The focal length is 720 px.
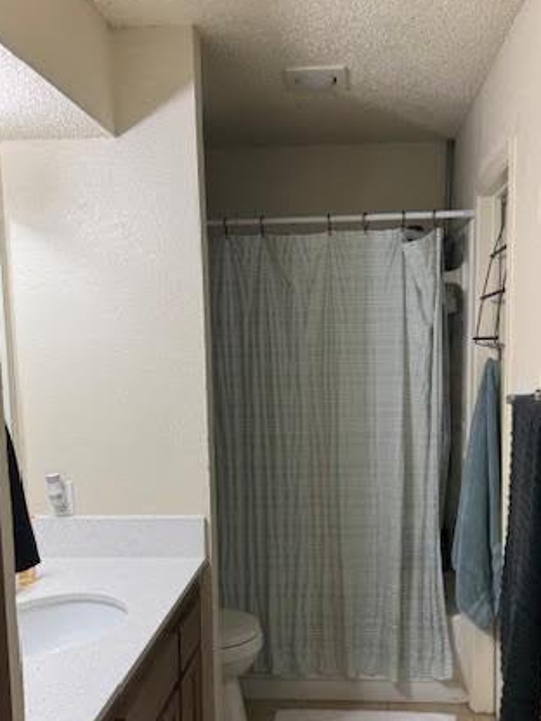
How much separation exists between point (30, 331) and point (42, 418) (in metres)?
0.27

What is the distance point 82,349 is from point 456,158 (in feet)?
6.41

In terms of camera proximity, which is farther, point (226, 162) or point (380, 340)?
point (226, 162)

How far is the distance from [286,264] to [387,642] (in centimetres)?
162

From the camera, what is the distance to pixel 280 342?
9.66ft

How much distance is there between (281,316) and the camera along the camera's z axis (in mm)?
2946

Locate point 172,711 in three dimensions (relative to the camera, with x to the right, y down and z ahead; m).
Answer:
(-0.26, 0.93, 1.84)

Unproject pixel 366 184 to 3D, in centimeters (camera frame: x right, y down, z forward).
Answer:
(46, -83, 350)

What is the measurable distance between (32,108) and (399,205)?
1.94m

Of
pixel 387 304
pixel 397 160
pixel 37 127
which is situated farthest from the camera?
pixel 397 160

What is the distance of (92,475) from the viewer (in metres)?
2.30

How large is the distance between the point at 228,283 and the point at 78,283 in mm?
780

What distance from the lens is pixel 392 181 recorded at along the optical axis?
11.5 feet

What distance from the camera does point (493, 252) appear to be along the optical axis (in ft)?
8.88

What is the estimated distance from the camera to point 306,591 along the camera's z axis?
2957 millimetres

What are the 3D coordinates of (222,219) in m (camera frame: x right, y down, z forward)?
(-0.20, -0.60, 3.21)

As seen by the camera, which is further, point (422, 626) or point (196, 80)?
point (422, 626)

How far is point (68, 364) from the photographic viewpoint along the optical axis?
90.6 inches

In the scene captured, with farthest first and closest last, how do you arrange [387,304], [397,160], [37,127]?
[397,160] > [387,304] > [37,127]

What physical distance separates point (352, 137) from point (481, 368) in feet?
4.16

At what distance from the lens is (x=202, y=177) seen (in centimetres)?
228

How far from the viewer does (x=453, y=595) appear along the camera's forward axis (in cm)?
307

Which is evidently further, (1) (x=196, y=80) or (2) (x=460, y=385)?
(2) (x=460, y=385)
